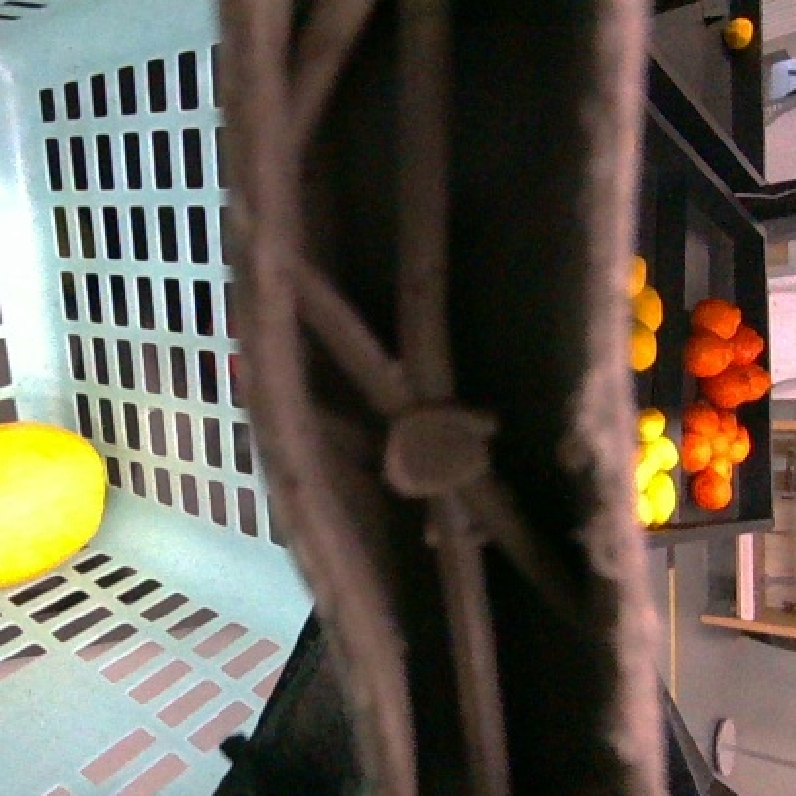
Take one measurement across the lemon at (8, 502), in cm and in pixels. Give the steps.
Physical span ≈ 6.5 cm
Opposite edges: (8, 424), (8, 588)
Apparent span = 588 - 424 = 164 px
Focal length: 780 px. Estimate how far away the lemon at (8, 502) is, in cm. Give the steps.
Depth = focal length · physical span / apparent span = 780 · 6.5 / 164 = 30.9 cm
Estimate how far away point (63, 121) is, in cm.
29.7
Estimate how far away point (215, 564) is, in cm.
31.5
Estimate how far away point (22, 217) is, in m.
0.32
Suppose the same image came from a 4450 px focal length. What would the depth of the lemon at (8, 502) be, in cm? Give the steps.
Depth = focal length · physical span / apparent span = 4450 · 6.5 / 164 = 176.4 cm
